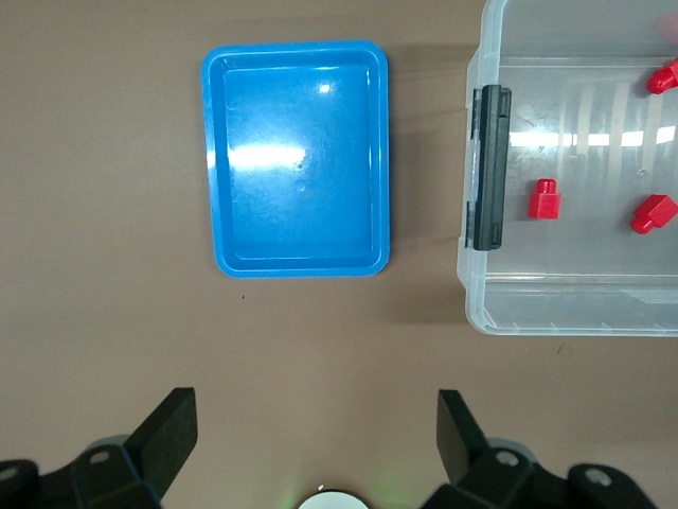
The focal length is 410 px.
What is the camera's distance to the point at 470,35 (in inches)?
22.95

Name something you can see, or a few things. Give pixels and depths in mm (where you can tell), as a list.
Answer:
- blue tray (298, 159): 620 mm
- black clip (487, 169): 450 mm
- box (482, 308)

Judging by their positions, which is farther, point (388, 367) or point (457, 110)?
point (388, 367)

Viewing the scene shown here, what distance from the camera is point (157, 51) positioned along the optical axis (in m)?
0.598

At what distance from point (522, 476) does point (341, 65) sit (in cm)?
59.9

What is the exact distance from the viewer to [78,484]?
0.310 ft

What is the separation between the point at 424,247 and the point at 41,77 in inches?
24.82

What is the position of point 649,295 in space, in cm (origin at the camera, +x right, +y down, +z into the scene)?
(45.9, 5.4, 60.7)

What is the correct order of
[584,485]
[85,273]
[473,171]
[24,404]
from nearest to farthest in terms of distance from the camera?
[584,485] → [473,171] → [85,273] → [24,404]

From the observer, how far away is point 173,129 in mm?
618

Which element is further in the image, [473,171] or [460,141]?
[460,141]

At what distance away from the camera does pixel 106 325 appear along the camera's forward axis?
0.678m

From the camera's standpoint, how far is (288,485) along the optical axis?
725 mm

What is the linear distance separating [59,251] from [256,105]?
39.7 cm

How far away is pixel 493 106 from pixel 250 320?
0.470 m

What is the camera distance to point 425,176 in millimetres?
621

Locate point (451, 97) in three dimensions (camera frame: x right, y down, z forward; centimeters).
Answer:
(16.0, -23.7, 59.9)

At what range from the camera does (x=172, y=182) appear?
24.91 inches
